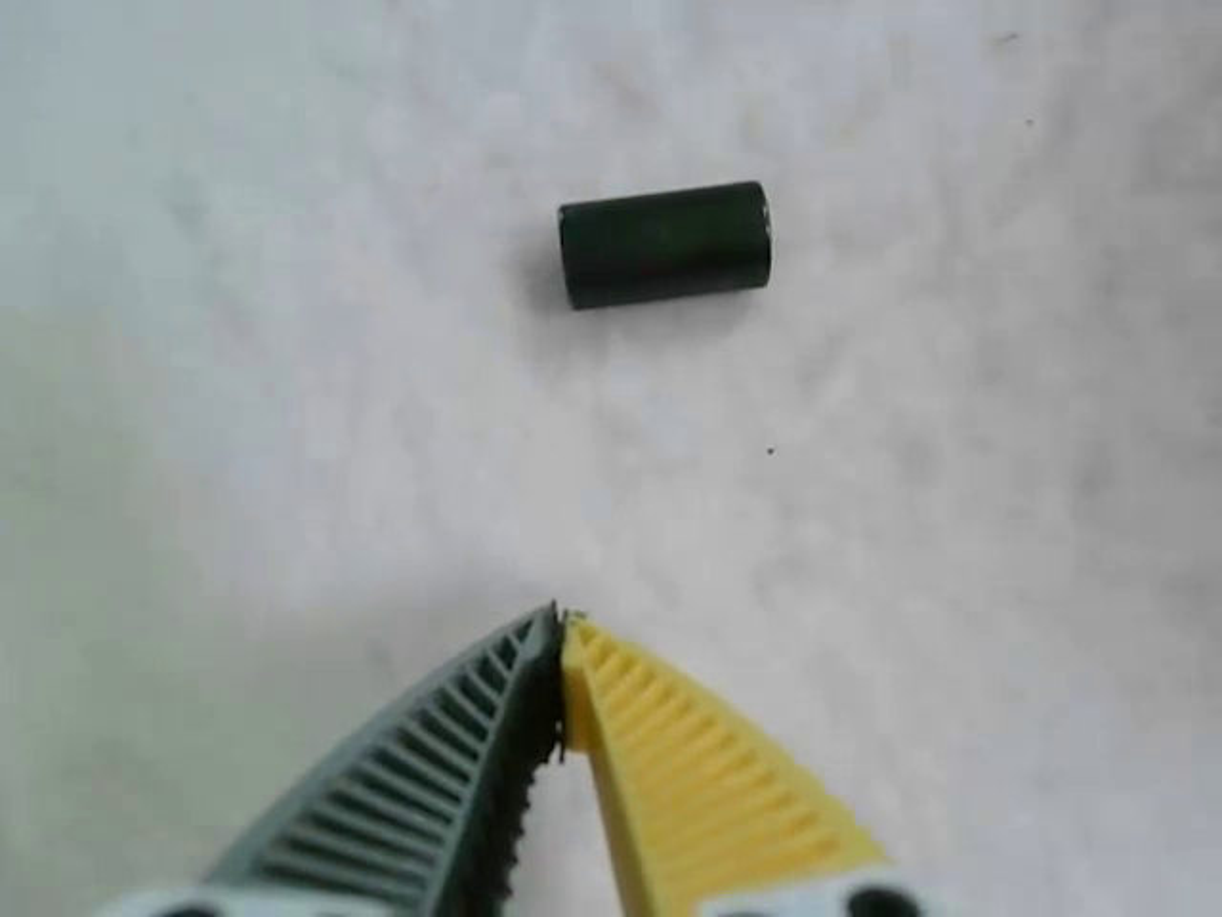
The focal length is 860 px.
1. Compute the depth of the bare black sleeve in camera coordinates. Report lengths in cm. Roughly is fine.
14 centimeters
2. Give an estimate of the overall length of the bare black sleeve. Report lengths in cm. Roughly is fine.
3 centimeters
